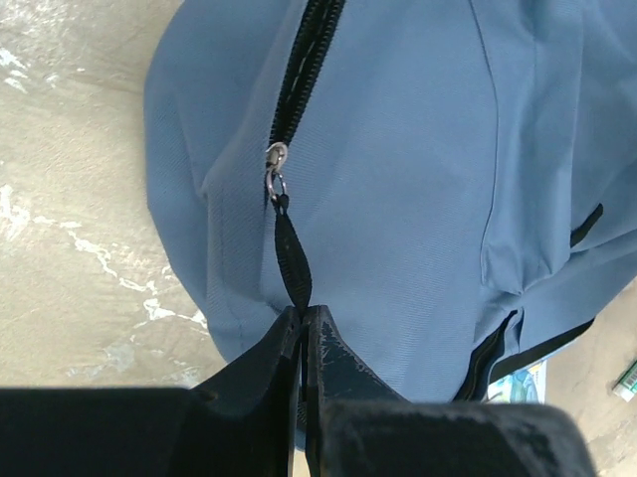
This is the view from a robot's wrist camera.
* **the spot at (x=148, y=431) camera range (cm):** 3
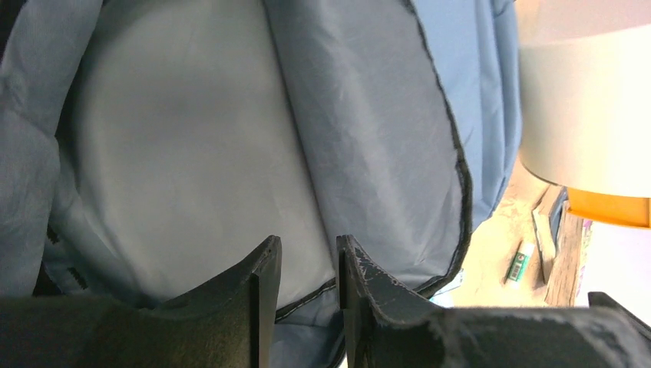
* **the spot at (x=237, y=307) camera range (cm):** 7
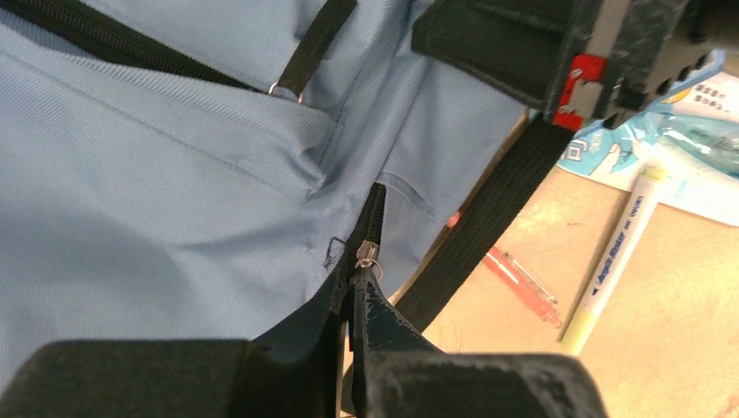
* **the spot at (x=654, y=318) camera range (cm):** 24
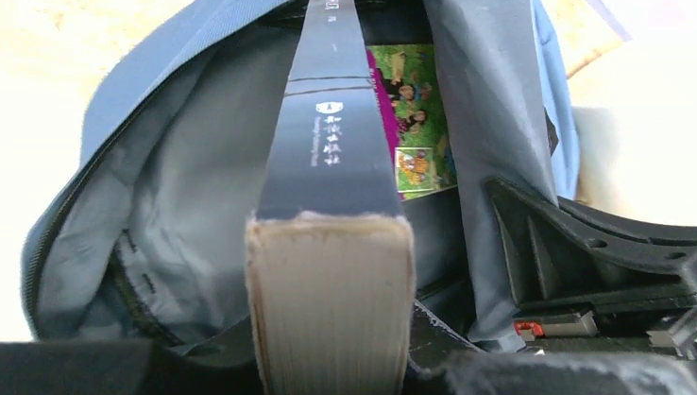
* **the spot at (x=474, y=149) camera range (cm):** 24
